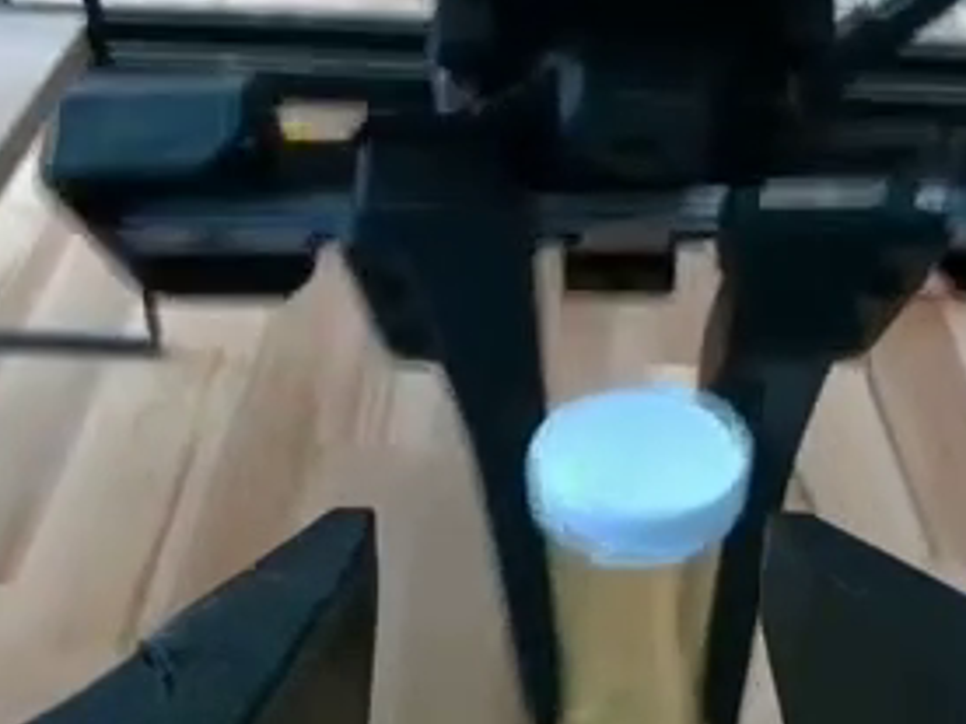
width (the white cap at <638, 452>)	2.6 cm
